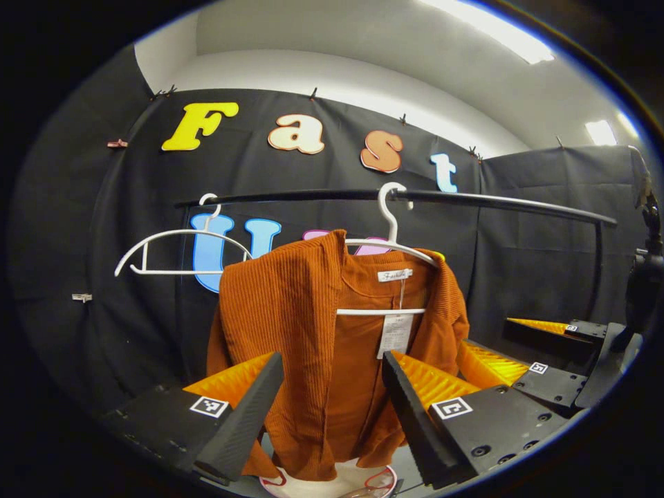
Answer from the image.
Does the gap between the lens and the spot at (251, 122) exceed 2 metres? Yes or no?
No.

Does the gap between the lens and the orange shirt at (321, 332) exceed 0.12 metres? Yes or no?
Yes.

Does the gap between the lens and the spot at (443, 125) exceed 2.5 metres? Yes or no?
No.

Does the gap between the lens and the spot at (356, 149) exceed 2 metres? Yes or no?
No.

